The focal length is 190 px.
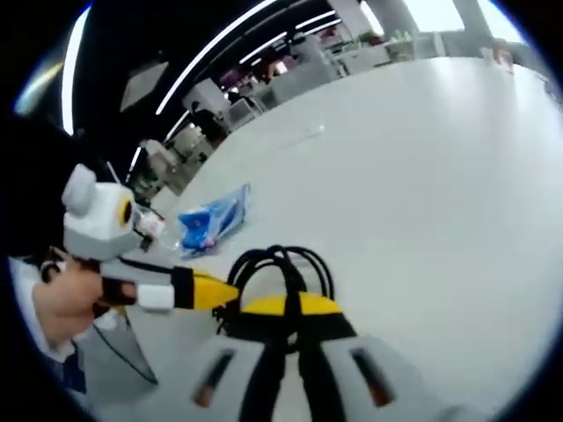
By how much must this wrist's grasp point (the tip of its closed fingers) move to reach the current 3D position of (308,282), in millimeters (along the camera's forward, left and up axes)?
(41, -7, -12)

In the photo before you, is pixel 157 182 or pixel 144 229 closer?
pixel 144 229

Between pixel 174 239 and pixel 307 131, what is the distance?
440 millimetres

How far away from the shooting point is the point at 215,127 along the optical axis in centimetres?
310.3

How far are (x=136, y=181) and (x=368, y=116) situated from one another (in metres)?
6.085

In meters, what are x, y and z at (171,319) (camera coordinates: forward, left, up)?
(0.242, 0.216, -0.194)

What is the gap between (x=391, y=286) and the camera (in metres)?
0.124

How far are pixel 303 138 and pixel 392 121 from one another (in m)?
0.205

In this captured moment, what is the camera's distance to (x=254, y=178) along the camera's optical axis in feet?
1.287

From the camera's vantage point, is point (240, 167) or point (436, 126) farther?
point (240, 167)

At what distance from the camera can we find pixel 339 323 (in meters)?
0.069

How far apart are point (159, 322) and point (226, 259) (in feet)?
0.747

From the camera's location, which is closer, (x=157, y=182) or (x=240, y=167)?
(x=240, y=167)

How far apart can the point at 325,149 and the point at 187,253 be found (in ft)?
1.116

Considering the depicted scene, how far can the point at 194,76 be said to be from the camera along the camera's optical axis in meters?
3.702

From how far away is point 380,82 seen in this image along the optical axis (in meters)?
0.428

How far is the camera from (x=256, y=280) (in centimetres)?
20.6

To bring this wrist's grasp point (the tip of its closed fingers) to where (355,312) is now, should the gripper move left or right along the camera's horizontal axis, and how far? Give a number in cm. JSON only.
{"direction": "right", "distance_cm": 4.2}

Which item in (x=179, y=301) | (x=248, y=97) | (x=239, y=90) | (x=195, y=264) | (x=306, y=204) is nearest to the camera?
(x=179, y=301)

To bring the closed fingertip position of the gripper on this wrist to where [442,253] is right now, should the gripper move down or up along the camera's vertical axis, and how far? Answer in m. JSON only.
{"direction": "up", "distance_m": 0.022}

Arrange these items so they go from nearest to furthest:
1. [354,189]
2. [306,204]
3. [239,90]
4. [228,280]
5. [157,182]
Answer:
[228,280]
[354,189]
[306,204]
[239,90]
[157,182]

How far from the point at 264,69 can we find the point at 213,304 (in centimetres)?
185.8

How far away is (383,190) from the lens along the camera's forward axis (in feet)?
0.620

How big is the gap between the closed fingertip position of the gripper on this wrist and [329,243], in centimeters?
7.0

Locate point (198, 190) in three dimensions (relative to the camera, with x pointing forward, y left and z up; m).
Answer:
(0.634, 0.345, 0.087)

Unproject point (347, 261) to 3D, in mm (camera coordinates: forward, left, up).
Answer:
(162, -54, -45)

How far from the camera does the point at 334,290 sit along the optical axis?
15.0 cm
